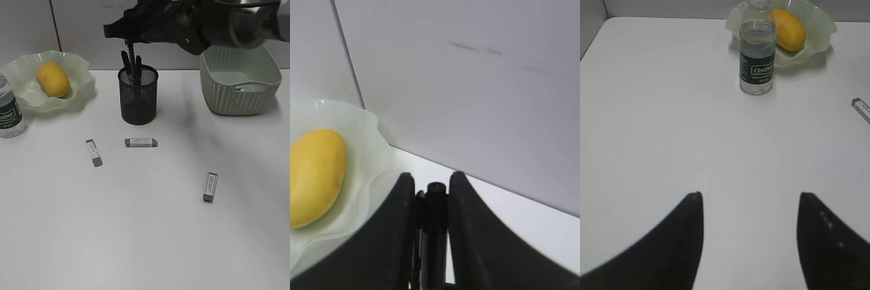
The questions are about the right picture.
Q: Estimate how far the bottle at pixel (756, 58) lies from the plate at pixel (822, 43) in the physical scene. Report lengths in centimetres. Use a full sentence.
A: Taking depth into account, the plate at pixel (822, 43) and the bottle at pixel (756, 58) are 17.8cm apart.
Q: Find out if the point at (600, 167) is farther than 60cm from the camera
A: No.
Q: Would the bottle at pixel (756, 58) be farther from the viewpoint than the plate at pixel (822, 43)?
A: No.
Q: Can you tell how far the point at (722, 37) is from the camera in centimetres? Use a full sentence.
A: The camera's distance to the point at (722, 37) comes out to 63.0cm.
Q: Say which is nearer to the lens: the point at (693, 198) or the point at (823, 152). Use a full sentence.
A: Of the two, the point at (693, 198) and the point at (823, 152), the one nearest the camera is the point at (693, 198).
